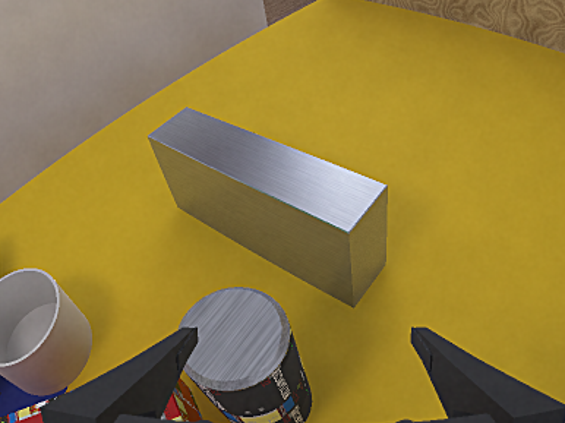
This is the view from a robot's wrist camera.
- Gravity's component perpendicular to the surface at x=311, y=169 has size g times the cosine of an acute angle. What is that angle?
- 0°
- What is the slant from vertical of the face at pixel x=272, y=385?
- 0°
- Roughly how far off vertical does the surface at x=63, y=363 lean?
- 1°
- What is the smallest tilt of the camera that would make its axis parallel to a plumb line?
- 44°
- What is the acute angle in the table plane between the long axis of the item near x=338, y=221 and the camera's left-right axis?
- 39°
